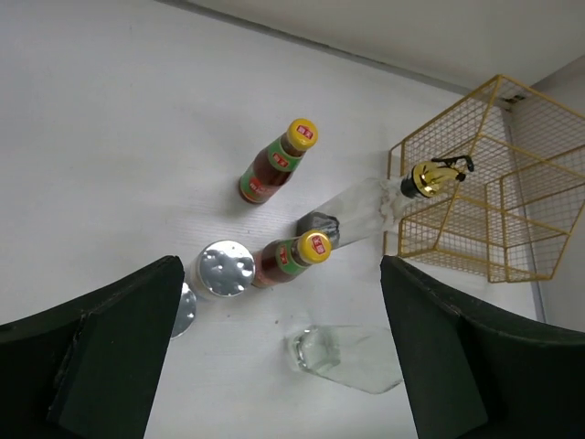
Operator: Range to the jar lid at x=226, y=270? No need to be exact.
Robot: Around 35 cm.
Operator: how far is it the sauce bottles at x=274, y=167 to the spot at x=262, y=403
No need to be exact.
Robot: Around 31 cm.
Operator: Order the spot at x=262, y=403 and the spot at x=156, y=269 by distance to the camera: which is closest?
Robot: The spot at x=156, y=269.
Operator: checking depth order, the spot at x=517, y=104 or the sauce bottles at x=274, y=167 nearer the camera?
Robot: The sauce bottles at x=274, y=167.
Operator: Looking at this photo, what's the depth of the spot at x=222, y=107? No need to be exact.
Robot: Around 56 cm.
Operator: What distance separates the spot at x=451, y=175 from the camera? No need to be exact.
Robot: Around 32 cm.
